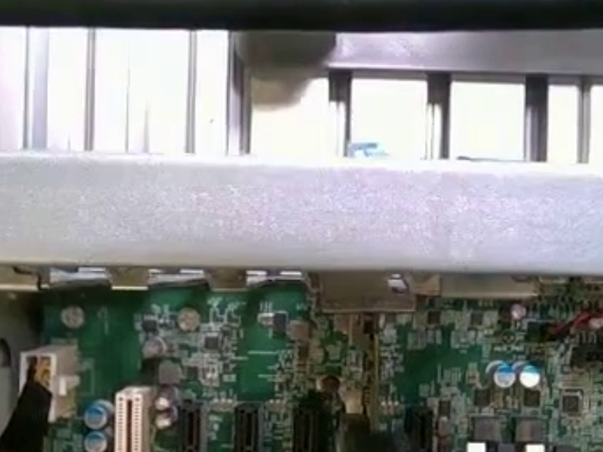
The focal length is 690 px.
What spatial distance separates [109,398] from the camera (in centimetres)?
25.0

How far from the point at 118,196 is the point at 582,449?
0.703ft

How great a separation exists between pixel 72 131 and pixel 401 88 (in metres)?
0.130

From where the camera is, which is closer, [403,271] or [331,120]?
[403,271]

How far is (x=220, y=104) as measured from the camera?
0.912ft

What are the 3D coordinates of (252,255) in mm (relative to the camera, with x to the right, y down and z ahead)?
(-7, 4, 101)

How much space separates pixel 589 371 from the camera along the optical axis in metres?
0.249

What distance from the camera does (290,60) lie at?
0.275 metres

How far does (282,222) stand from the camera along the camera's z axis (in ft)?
0.331

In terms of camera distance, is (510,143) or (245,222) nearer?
(245,222)

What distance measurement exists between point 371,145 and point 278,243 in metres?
0.181

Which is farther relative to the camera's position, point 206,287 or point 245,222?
point 206,287

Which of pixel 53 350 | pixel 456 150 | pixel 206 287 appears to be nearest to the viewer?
pixel 53 350

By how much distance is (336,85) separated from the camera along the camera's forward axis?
0.280 metres

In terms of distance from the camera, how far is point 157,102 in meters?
0.278

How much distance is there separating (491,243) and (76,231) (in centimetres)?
6.0

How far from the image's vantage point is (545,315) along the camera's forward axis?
25.1 cm

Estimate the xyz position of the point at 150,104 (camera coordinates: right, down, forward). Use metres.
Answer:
(-0.059, -0.047, 0.278)

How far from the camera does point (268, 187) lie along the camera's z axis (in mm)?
101

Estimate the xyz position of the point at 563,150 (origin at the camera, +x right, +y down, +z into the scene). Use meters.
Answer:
(0.105, -0.030, 0.277)

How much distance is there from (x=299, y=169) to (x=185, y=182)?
17 millimetres

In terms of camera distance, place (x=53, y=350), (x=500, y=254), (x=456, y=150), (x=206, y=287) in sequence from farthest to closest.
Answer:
(x=456, y=150) → (x=206, y=287) → (x=53, y=350) → (x=500, y=254)

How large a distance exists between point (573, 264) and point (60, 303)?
0.659 ft
